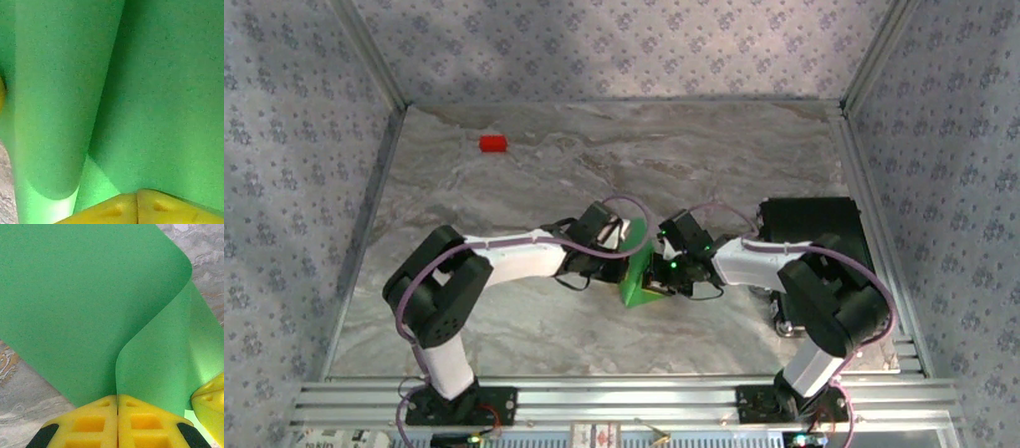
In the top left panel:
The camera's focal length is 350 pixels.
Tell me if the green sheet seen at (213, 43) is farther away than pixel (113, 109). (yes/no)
no
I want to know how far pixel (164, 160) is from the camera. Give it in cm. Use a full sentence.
Relative to the camera, pixel (164, 160) sits at a depth of 8 cm.
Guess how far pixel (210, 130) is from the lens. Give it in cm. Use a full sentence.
The camera is separated from pixel (210, 130) by 7 cm.
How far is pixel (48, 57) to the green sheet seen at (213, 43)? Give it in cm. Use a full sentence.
The Euclidean distance from pixel (48, 57) to the green sheet seen at (213, 43) measures 4 cm.
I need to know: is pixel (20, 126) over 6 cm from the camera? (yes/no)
yes
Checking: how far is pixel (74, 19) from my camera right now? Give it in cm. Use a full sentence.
The estimated depth of pixel (74, 19) from the camera is 7 cm.
